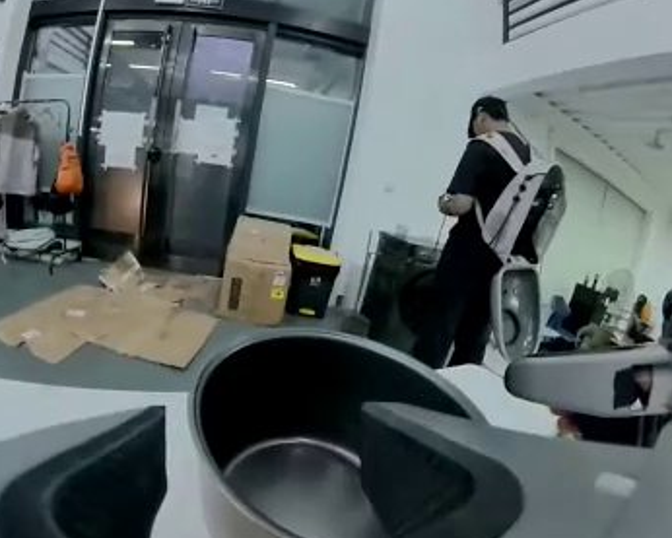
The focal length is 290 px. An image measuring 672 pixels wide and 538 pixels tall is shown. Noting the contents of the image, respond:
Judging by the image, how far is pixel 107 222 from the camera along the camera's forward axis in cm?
227.7

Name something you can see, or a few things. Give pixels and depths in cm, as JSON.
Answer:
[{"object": "person", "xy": [494, 222], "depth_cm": 119.5}]

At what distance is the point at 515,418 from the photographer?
1.592 feet

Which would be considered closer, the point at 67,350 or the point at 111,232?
the point at 67,350

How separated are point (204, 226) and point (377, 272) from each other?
1.644 m

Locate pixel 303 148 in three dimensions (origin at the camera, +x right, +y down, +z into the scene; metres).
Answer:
(-0.272, -1.135, 2.638)

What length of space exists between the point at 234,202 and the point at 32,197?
2250mm

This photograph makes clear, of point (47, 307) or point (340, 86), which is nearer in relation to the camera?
point (47, 307)

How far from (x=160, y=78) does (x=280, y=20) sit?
1221 millimetres

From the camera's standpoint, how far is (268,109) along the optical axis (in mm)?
2440

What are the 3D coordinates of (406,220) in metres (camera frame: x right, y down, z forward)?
(0.669, -0.451, 2.778)

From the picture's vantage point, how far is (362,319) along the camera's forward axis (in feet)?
7.581

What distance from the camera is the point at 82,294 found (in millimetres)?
1655

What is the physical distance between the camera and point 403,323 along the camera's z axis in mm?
2103

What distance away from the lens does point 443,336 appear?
1.376 metres

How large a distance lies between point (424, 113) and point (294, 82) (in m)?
1.216

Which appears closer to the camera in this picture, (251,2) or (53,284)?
(53,284)

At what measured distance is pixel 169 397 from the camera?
33.3 centimetres
